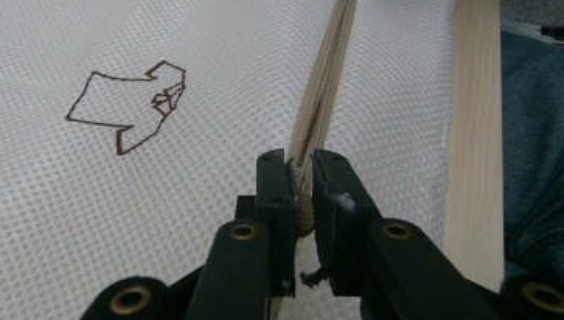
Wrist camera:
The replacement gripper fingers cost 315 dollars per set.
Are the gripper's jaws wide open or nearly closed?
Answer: The jaws are nearly closed, with only a narrow gap between them.
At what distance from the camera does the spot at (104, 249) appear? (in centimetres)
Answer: Approx. 15.0 centimetres
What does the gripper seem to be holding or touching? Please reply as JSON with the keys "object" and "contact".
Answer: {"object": "thin light-brown wooden-looking sticks", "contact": "appear to be between the jaw tips"}
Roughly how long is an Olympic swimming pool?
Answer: An Olympic swimming pool is 50 metres long.
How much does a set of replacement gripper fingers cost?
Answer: A set of replacement gripper fingers costs 315 dollars.
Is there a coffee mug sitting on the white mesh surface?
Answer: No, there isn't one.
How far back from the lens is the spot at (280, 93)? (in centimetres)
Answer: Approx. 18.8 centimetres
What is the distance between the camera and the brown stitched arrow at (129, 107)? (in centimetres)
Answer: Approx. 18.6 centimetres
